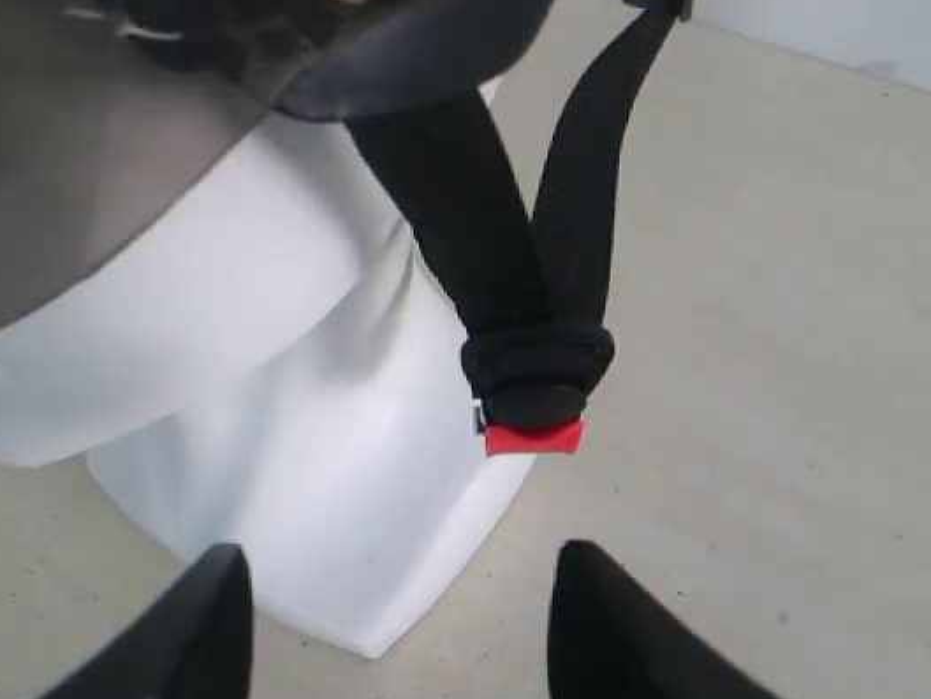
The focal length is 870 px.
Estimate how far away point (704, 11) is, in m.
0.584
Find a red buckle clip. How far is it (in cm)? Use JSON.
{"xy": [534, 437], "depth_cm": 19.8}
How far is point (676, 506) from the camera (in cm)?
37.9
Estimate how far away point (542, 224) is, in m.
0.180
